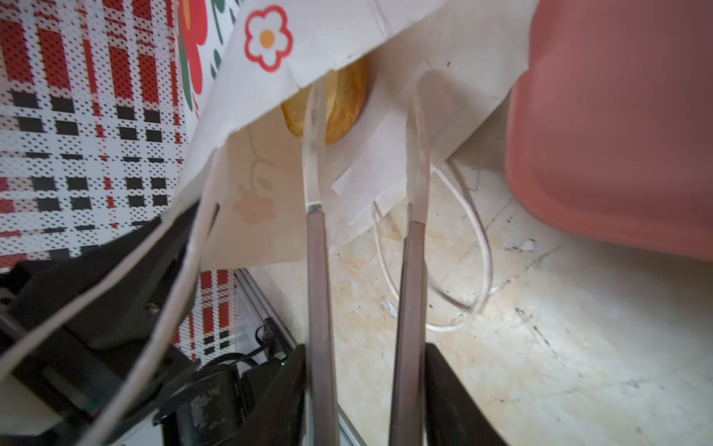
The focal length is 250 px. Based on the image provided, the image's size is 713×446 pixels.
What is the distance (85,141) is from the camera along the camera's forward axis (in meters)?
0.39

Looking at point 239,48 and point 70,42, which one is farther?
point 70,42

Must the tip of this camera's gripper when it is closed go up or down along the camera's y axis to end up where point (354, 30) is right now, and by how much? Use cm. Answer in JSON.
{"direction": "up", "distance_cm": 10.4}

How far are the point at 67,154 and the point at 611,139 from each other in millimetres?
627

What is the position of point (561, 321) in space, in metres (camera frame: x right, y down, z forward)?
(0.100, 0.048, 0.126)

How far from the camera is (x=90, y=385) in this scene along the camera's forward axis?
11.2cm

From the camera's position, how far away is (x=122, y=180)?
1.422ft

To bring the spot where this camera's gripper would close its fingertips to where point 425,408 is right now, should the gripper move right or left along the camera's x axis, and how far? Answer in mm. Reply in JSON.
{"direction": "right", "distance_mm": 22}

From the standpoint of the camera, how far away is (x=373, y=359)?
239 mm

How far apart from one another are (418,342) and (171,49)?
0.58 metres

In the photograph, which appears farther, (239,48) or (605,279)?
(605,279)

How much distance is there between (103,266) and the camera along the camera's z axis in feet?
0.41

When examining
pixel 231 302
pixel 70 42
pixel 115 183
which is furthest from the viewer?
pixel 231 302

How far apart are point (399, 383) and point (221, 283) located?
2.068 ft

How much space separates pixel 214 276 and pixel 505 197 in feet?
2.05

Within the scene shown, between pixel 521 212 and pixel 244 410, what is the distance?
0.14 metres

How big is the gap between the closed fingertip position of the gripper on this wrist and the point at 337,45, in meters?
0.10

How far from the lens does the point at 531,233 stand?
13.2 centimetres

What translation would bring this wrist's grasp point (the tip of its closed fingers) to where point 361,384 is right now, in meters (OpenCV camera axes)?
(0.002, 0.110, 0.163)

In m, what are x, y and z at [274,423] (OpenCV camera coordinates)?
(-0.021, 0.048, 0.062)

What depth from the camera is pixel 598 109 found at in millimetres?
107

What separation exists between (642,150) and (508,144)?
47 mm

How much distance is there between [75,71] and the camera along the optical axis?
14.48 inches

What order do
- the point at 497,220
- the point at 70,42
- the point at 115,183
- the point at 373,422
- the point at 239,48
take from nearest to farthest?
the point at 239,48 < the point at 497,220 < the point at 373,422 < the point at 70,42 < the point at 115,183

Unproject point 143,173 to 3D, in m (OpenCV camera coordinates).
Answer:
(-0.392, -0.076, 0.449)

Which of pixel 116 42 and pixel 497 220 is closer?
pixel 497 220

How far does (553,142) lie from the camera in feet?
0.39
